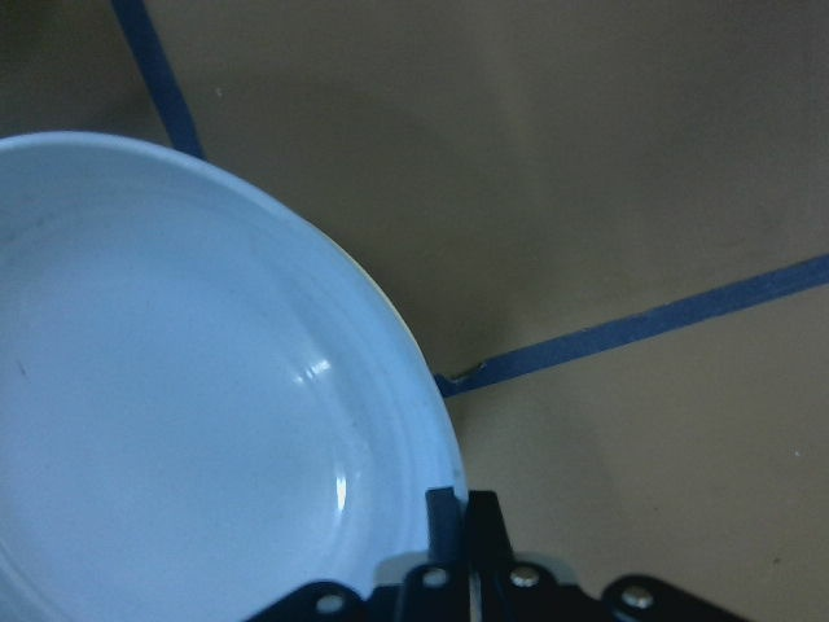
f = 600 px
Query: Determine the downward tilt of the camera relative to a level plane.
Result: 73 degrees
